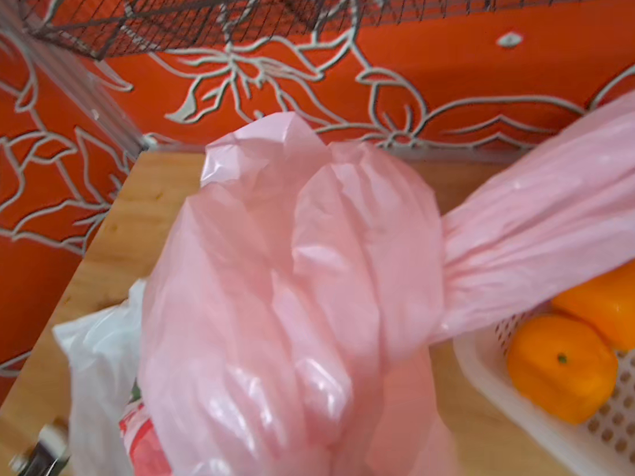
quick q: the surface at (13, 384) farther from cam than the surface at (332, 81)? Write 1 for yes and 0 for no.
1
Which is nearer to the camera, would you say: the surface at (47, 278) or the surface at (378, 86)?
the surface at (378, 86)
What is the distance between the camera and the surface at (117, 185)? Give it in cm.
72.5cm
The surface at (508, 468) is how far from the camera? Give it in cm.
34.8cm
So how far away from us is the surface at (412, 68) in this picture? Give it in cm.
44.3cm
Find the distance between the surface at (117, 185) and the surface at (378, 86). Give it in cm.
53.3cm
